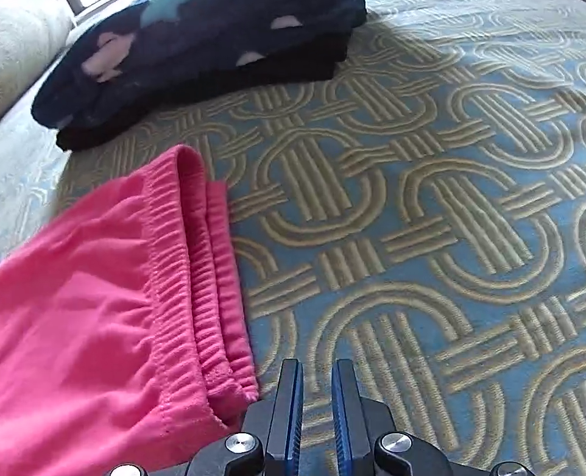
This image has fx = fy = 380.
[request] So how far away from us is the point at (192, 336) in this picture? Use mm.
[reply] 135 mm.
[request] The point at (289, 192) is how far from the camera? Use mm.
[reply] About 191 mm.
[request] Could you check which is nearer to the camera, the point at (557, 444) or the point at (61, 444)?
[reply] The point at (557, 444) is closest.
[request] Estimate how far from the lens the point at (382, 58) is. Use mm.
[reply] The point at (382, 58) sits about 248 mm away.
[request] What depth does the camera see the point at (338, 203) at? Use mm.
[reply] The depth is 178 mm.
[request] Tell me how far into the scene the point at (359, 225) sits, measured from the camera. Use mm.
[reply] 168 mm or so.
